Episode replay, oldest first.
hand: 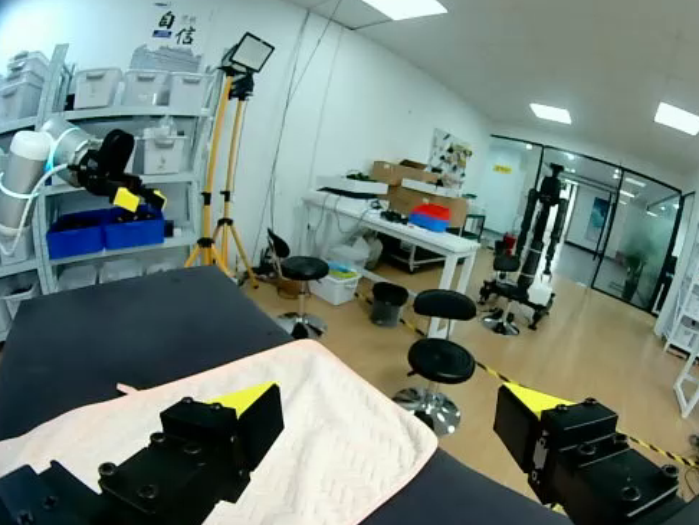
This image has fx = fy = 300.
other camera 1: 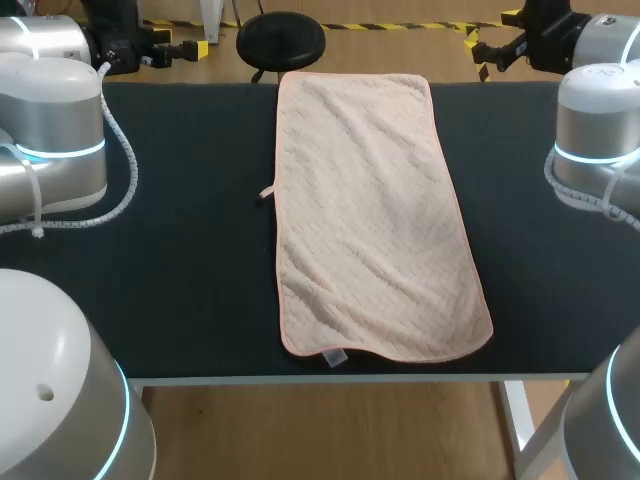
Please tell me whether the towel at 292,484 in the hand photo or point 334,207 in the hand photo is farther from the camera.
Point 334,207 in the hand photo

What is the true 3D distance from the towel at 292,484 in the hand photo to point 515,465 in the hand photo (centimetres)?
Approx. 121 centimetres

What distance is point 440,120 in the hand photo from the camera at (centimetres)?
Approx. 324 centimetres

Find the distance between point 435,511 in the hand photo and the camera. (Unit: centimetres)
Approx. 25 centimetres

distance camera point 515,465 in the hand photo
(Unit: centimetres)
Approx. 96 centimetres

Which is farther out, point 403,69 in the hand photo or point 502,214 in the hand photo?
Point 502,214 in the hand photo

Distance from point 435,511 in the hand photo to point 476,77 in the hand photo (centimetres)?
Approx. 333 centimetres

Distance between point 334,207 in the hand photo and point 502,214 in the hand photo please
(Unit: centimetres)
Approx. 299 centimetres

